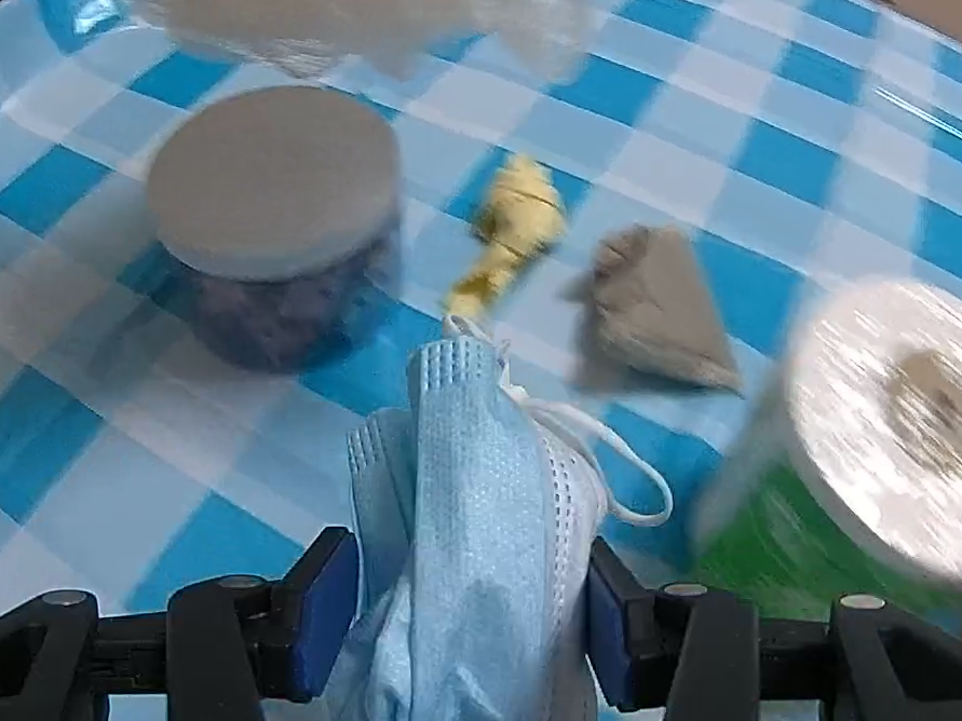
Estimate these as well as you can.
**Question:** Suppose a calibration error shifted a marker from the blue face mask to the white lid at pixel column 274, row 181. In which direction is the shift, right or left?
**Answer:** Left

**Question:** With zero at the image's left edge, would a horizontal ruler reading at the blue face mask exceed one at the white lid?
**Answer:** Yes

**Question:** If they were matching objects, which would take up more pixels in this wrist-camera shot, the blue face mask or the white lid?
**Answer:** The blue face mask

